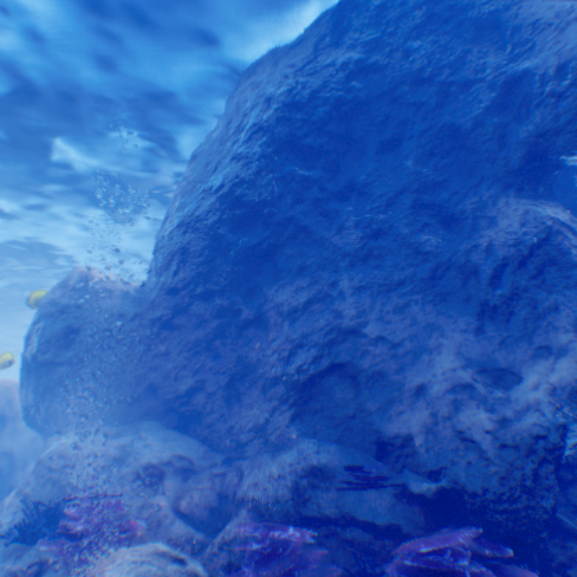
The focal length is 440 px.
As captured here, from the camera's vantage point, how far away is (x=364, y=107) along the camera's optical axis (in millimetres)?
8717

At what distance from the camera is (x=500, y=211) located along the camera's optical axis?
7.75 m

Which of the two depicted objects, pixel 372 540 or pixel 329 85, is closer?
pixel 372 540

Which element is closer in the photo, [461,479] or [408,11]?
[461,479]

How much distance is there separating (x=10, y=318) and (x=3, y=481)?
71.5ft

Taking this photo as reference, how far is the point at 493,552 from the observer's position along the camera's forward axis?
5.41 meters

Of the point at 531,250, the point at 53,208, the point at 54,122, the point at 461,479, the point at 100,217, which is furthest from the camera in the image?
the point at 100,217

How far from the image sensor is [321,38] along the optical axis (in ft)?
29.5

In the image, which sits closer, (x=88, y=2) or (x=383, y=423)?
(x=383, y=423)

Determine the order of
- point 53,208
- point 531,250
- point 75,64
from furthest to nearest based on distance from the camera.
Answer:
point 53,208 > point 75,64 > point 531,250

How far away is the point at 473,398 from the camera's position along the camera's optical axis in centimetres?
673

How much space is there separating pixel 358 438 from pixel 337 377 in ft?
3.21

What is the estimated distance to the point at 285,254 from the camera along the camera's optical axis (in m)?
8.82

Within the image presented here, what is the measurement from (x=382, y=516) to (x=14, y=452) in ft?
34.3

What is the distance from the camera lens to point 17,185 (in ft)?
46.7

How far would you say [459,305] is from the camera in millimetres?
7878

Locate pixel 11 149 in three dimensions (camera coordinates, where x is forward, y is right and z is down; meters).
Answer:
(12.33, -8.26, -4.18)

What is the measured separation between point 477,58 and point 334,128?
2.89 m

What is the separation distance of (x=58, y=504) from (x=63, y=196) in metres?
11.4

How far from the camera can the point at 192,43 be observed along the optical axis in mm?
9472

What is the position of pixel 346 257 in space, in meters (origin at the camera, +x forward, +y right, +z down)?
(8.53, 1.08, -0.65)

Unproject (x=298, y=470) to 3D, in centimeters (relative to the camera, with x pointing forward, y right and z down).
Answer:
(737, 13, 277)

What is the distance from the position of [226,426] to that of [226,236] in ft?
11.9
